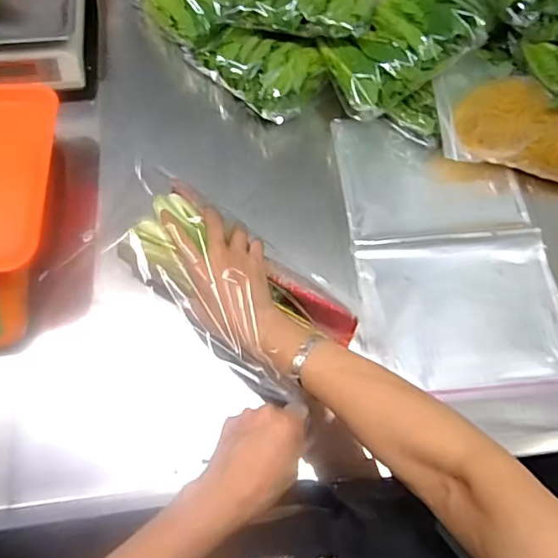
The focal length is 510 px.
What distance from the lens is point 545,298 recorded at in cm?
67.5

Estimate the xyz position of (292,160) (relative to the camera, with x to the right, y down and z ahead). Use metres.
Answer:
(0.020, -0.182, 0.759)

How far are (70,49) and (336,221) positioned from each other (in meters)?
0.426

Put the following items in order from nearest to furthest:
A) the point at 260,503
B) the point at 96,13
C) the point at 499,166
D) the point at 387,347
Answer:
the point at 260,503 → the point at 387,347 → the point at 499,166 → the point at 96,13

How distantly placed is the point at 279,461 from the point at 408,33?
525 millimetres

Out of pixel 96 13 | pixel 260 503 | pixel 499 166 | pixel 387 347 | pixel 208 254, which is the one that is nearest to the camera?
pixel 260 503

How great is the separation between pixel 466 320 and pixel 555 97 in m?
0.317

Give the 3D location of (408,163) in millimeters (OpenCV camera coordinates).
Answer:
(193, -177, 762)

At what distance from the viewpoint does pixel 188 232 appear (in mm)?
548

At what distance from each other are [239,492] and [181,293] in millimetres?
201

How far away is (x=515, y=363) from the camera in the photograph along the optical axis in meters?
0.648

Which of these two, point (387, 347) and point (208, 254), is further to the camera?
point (387, 347)

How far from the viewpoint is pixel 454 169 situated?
74.7cm

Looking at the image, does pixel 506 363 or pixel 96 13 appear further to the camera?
pixel 96 13

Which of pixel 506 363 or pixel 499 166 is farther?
pixel 499 166

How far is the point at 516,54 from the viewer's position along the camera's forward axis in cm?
74.4

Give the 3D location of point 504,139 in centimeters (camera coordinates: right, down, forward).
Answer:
(29.7, -18.7, 67.1)

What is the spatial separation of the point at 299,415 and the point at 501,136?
45.5 cm

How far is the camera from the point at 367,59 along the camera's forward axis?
64.1cm

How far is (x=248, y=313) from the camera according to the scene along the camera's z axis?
0.495 meters

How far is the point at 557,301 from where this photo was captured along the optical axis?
672mm

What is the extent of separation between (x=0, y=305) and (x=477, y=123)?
0.632 meters

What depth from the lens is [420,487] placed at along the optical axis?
400 millimetres
